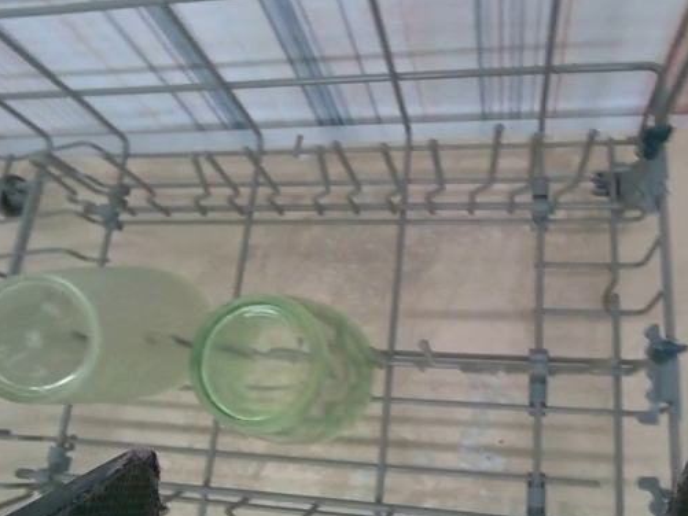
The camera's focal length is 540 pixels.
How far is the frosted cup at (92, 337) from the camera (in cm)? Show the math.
Physical size ≈ 6.2 cm
Opposite edges: (92, 268), (92, 401)
Apparent size = 401 - 268 = 133 px
Depth = focal length × physical size / apparent size = 540 × 6.2 / 133 = 25.2 cm
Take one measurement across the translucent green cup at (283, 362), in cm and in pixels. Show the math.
Physical size ≈ 6.4 cm
Opposite edges: (265, 437), (300, 298)
Apparent size = √((300 - 265)² + (437 - 298)²) = 143 px
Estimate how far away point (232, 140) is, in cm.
45.5
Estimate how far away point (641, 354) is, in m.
0.345
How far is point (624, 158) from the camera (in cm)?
38.3
